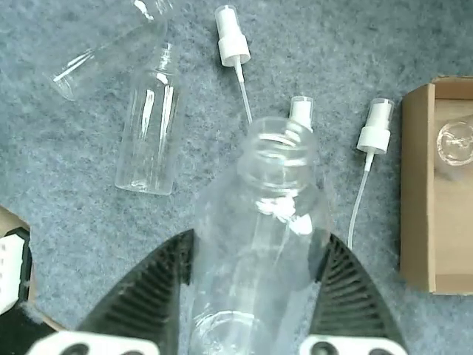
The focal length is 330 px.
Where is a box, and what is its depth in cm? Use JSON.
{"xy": [439, 203], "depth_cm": 27.4}
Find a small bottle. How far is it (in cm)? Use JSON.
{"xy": [153, 125], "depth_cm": 27.1}
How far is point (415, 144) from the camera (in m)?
0.254
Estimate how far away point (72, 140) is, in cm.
26.8
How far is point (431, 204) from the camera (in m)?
0.236
